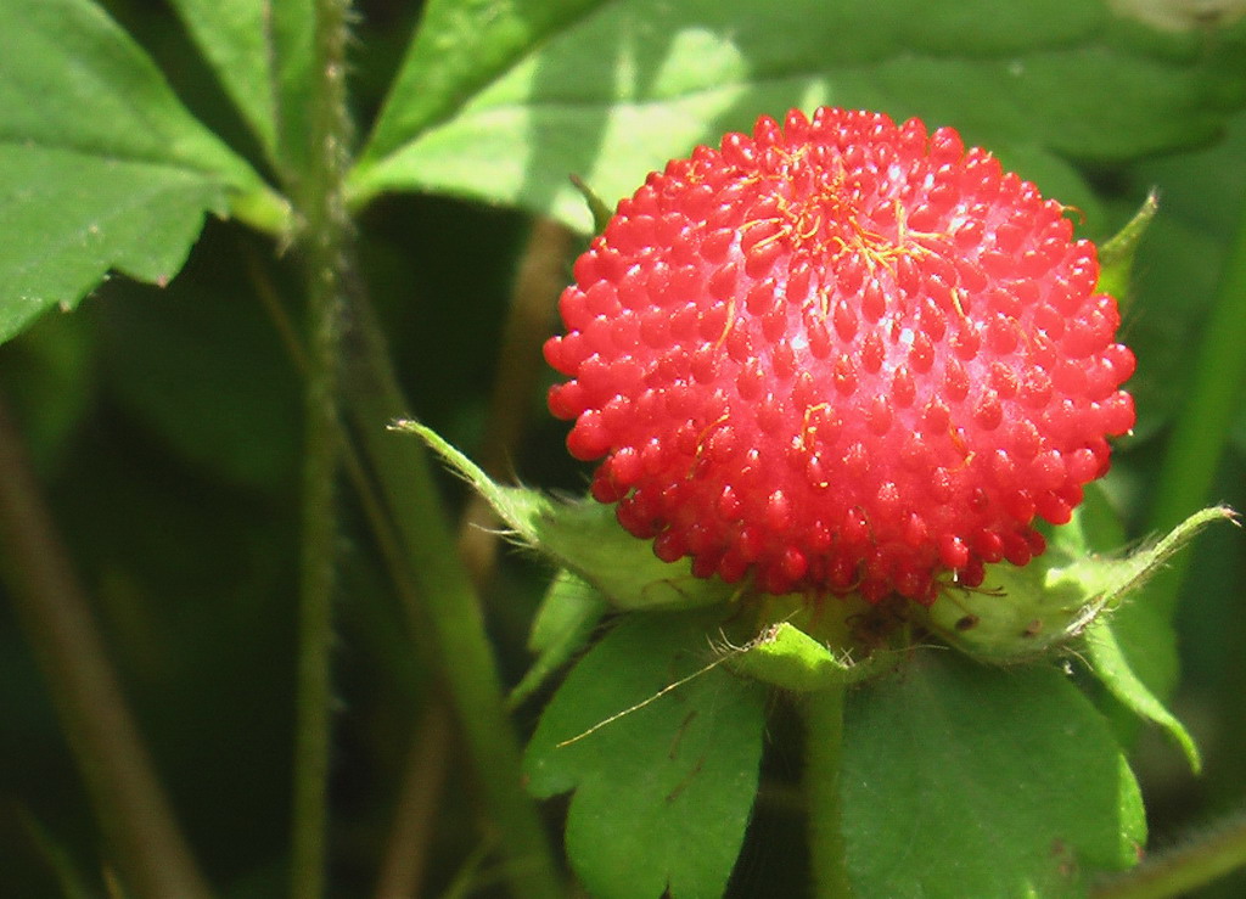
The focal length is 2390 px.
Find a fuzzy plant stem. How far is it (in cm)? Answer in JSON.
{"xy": [825, 791], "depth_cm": 5.0}
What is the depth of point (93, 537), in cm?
7.4
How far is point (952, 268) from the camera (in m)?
0.048
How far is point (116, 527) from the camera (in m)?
0.074
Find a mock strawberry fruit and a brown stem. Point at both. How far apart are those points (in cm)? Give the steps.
Mock strawberry fruit: at (840, 361), depth ≈ 4.7 cm
Brown stem: at (416, 805), depth ≈ 6.6 cm
Offset across the image ≈ 1.5 cm
Depth offset = 6.6 - 4.7 = 1.9 cm
Distance = √(offset across the image² + depth offset²) = √(1.5² + 1.9²) = 2.4 cm
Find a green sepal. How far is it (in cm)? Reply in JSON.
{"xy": [584, 540], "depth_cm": 5.0}
